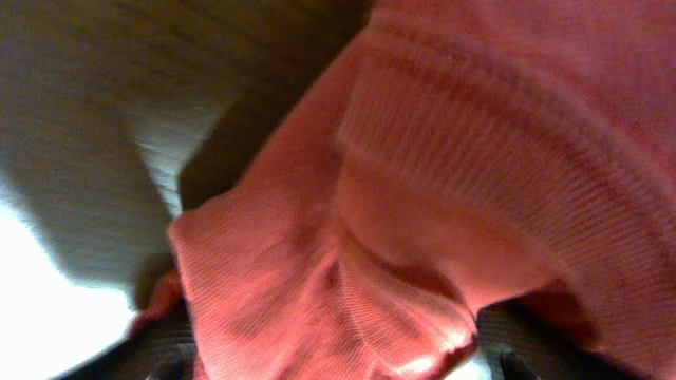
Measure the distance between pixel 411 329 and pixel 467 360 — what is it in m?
0.021

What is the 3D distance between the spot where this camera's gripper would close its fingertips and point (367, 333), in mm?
10

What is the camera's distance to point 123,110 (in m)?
0.067

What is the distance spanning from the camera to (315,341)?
0.314 ft

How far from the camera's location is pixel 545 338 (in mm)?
66

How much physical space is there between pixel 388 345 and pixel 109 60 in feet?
0.292

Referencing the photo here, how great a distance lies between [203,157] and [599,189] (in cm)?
8.0

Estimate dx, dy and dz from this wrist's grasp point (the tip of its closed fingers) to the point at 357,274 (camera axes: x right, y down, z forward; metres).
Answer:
(0.005, -0.013, -0.010)

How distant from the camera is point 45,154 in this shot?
6.5 centimetres

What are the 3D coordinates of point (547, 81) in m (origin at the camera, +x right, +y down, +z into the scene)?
(0.037, -0.019, 0.060)

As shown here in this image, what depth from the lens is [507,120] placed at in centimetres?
6.2

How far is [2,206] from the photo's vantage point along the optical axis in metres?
0.067

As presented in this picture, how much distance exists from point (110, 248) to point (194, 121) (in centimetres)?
3.7

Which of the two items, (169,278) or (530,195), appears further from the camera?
(169,278)

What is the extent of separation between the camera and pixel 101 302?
86mm

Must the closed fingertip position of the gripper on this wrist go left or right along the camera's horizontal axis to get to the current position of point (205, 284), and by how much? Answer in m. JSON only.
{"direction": "left", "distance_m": 0.030}

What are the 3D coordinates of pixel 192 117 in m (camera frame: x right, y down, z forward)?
(-0.032, -0.016, 0.073)

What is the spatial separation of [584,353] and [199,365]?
86 mm

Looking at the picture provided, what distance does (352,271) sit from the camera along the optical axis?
0.281 feet

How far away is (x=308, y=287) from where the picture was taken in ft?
0.290

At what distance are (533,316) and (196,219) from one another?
79 millimetres

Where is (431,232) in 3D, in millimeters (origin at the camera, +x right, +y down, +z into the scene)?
(20, 9, 75)
